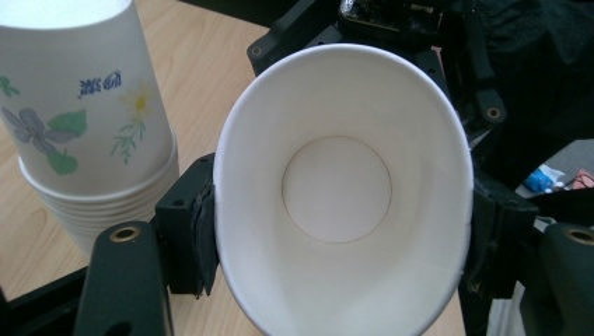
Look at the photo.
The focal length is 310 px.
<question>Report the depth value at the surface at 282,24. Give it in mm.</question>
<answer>around 154 millimetres</answer>
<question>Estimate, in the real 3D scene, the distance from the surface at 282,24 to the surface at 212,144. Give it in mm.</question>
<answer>around 182 millimetres</answer>
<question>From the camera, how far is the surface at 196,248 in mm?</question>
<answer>around 71 millimetres</answer>
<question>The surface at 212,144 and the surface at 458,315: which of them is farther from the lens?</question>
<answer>the surface at 212,144</answer>
